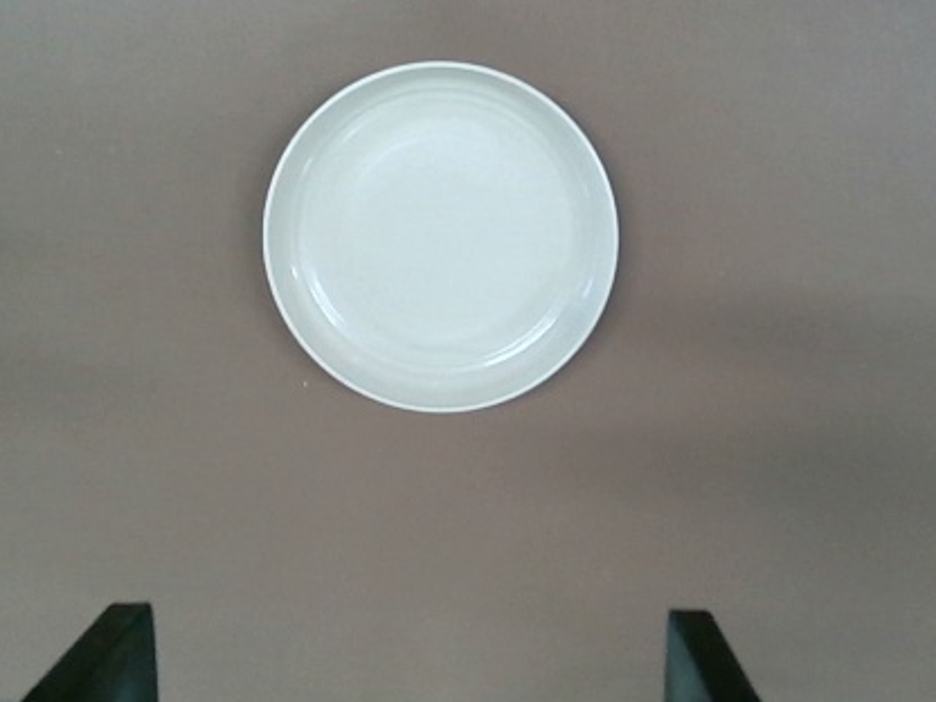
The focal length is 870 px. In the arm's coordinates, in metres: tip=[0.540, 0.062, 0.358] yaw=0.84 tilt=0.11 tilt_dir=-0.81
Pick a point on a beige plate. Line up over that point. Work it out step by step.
Beige plate: pixel (442, 239)
Going straight down, the gripper lands at: (456, 275)
Offset right in the picture ≈ -0.007 m
Offset up in the picture ≈ 0.022 m
Picture right, in the arm's axes = (cos(yaw), sin(yaw)) = (cos(0.84), sin(0.84)) = (0.667, 0.745)
Picture up, in the arm's axes = (-sin(yaw), cos(yaw)) = (-0.745, 0.667)
Move = offset right · picture right + offset up · picture up = -0.007 · (0.667, 0.745) + 0.022 · (-0.745, 0.667) = (-0.021, 0.009) m
Goal = tip + move = (0.540, 0.062) + (-0.021, 0.009) = (0.519, 0.071) m
Length of the move = √((-0.021)² + 0.009²) = 0.023 m
Lined up to begin with (within 0.02 m)? 0.023 ≥ 0.02, so no
